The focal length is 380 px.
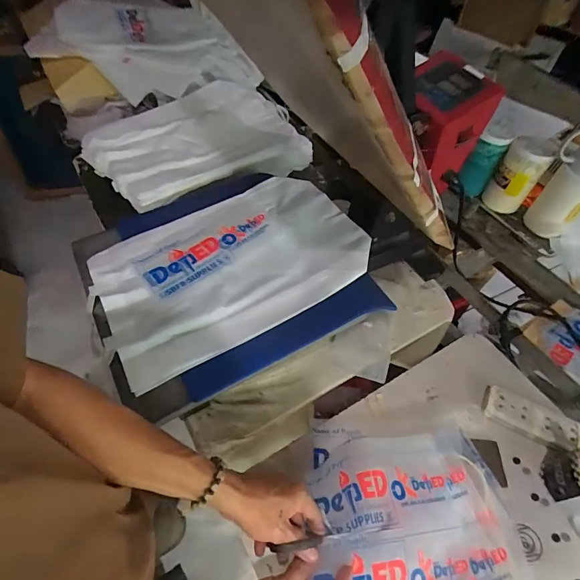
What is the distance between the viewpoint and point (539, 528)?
0.53m

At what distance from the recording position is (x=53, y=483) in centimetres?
29.6

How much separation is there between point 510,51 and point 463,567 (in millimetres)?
1875

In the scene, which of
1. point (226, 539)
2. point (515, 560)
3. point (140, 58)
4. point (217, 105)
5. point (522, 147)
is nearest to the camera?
point (515, 560)

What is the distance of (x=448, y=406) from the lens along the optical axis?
65.2cm

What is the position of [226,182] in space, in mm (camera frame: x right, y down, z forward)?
(-131, -220, 776)

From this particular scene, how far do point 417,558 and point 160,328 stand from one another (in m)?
0.46

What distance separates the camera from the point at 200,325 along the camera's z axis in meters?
0.56

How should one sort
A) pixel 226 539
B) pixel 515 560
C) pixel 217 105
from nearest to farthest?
1. pixel 515 560
2. pixel 217 105
3. pixel 226 539

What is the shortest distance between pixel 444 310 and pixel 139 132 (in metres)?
0.79

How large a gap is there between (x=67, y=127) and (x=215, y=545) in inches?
51.30

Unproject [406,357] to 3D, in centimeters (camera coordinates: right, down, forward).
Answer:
(29.9, 17.2, 96.8)

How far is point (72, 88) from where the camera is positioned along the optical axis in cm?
112.3

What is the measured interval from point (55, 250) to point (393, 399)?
6.284 feet

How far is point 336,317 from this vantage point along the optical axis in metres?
0.57

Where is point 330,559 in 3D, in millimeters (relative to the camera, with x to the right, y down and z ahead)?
(49, 326, 457)

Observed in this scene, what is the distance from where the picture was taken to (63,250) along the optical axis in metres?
1.92

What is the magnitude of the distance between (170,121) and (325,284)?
0.62 m

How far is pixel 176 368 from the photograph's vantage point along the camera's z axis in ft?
1.69

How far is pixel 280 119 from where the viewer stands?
3.189 ft

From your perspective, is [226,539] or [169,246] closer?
[169,246]

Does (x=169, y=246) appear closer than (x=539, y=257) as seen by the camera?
Yes

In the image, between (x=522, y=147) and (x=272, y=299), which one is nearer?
(x=272, y=299)
